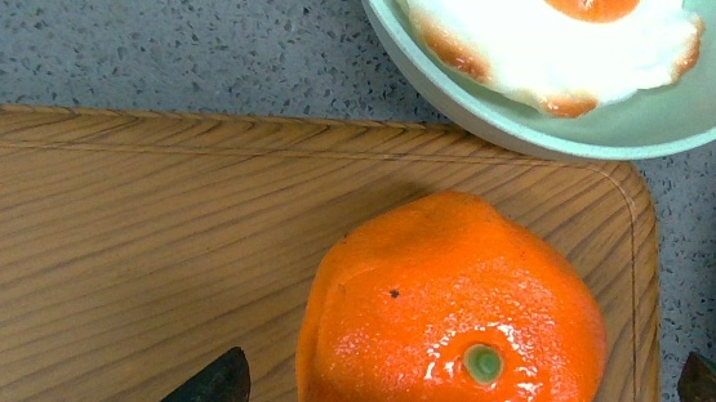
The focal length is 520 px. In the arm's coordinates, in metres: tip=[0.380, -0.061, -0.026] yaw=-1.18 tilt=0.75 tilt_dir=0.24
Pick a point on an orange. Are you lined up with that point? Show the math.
Orange: pixel (452, 352)
Where the gripper would land if it went straight down: (463, 368)
Error right in the image ≈ -0.003 m
Error up in the image ≈ 0.002 m
Image right, in the arm's axes = (cos(yaw), sin(yaw)) = (cos(-1.18), sin(-1.18)) = (0.381, -0.925)
Image up, in the arm's axes = (-sin(yaw), cos(yaw)) = (0.925, 0.381)
Move = error right * image right + error up * image up = -0.003 * (0.381, -0.925) + 0.002 * (0.925, 0.381) = (0.001, 0.004) m
New position = tip + move = (0.380, -0.061) + (0.001, 0.004) = (0.381, -0.057) m
Length of the move = sqrt(0.001^2 + 0.004^2) = 0.004 m
Lined up (within 0.02 m)? 0.004 < 0.02, so yes
